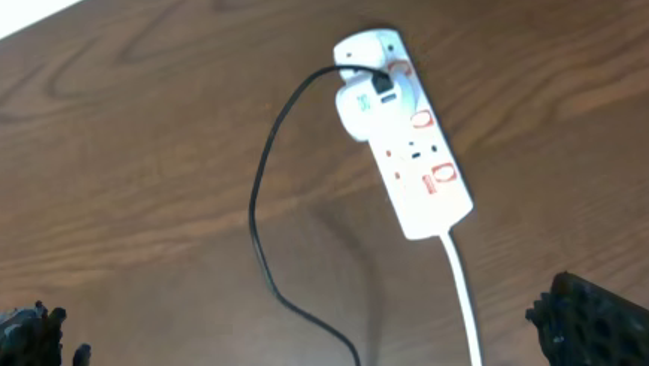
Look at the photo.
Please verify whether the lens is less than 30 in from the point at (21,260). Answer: yes
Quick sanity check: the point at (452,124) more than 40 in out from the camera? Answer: no
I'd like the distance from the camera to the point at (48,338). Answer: about 3.6 in
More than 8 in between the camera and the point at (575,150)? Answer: yes
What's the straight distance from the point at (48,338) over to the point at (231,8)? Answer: about 20.2 in
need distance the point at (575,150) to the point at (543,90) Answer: about 2.5 in
